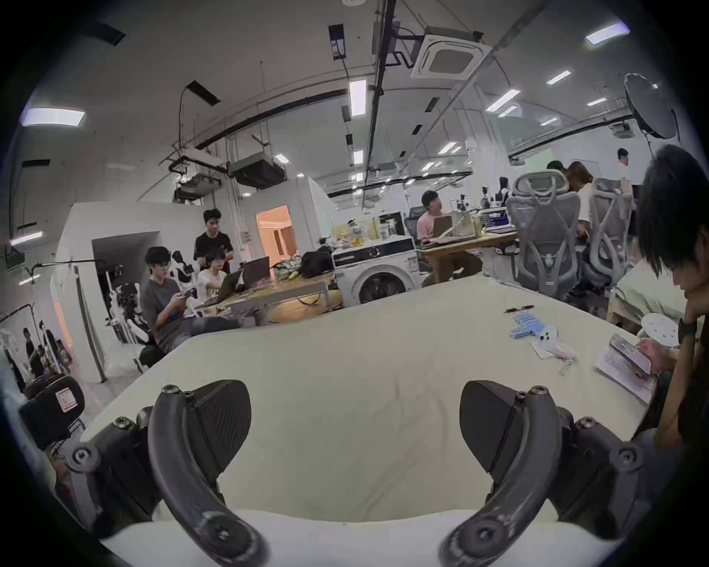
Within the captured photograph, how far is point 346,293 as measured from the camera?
4.881ft

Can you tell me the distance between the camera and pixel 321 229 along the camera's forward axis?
20.704ft

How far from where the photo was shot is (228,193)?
5156 mm

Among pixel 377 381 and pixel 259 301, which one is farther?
pixel 259 301

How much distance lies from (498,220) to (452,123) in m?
6.358

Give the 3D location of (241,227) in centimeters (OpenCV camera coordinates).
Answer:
(-343.9, -170.1, 568.1)

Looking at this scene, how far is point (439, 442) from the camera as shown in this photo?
0.936 feet

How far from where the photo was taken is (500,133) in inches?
168.12

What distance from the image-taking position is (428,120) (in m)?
6.467

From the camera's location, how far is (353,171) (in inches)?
299.67

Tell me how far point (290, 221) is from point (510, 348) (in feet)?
21.076

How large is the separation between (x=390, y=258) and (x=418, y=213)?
1.269 meters

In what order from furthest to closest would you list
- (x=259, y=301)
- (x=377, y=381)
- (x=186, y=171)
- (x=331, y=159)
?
(x=331, y=159)
(x=186, y=171)
(x=259, y=301)
(x=377, y=381)

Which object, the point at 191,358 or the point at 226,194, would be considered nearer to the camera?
the point at 191,358

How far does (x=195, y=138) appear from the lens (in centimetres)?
355.6

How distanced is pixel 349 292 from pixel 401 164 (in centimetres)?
821.3

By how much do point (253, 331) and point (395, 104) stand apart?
7811 mm

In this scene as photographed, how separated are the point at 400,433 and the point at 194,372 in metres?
0.853

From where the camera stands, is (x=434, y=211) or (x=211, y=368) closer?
(x=211, y=368)

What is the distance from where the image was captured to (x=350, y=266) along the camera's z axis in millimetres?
1437

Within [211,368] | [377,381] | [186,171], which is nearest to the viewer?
[377,381]

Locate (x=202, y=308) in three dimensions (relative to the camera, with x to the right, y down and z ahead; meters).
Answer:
(-1.073, 0.178, 1.232)

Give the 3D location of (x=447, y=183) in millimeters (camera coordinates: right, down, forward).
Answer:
(3732, -4014, 7252)
